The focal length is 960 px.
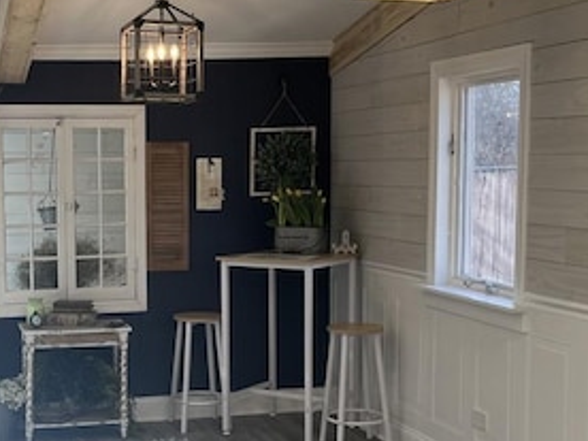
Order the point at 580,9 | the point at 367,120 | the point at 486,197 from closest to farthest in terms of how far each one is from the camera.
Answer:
the point at 580,9, the point at 486,197, the point at 367,120

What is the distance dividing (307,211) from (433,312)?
3.50 ft

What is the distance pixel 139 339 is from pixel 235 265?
29.5 inches

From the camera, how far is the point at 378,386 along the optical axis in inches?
215

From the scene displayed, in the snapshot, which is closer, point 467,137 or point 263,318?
point 467,137

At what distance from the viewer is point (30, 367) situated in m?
5.08

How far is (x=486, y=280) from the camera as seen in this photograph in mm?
4631

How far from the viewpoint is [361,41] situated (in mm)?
5516

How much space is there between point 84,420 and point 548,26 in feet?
10.4

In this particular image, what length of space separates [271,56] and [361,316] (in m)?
1.63

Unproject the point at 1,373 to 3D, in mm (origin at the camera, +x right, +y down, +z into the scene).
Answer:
(-1695, 892, 5369)

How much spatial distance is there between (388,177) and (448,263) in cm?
65

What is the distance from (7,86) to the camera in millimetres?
5299

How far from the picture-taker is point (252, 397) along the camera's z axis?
586 centimetres

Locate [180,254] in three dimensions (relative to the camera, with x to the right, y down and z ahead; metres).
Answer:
(-0.69, 0.21, 5.73)

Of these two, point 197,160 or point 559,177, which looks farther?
point 197,160

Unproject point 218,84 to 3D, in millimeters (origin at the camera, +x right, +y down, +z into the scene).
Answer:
(-456, -814, 5757)

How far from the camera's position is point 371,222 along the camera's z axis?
549 centimetres

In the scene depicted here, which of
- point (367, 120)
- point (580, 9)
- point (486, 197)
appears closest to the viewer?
point (580, 9)

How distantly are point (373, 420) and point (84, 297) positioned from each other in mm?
1798

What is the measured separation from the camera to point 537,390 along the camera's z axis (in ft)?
13.7

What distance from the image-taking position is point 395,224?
5237 mm
